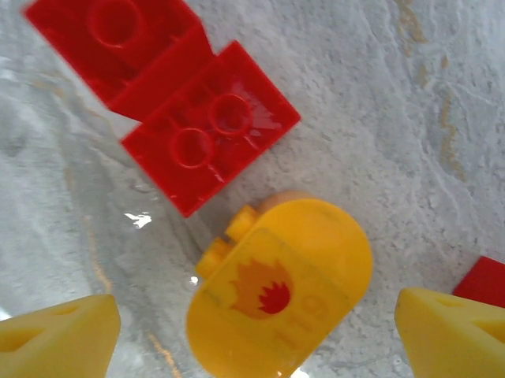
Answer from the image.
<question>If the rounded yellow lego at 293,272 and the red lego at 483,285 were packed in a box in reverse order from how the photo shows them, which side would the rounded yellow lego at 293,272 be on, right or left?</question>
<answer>right</answer>
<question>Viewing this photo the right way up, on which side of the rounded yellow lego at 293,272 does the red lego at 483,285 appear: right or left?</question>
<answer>right</answer>
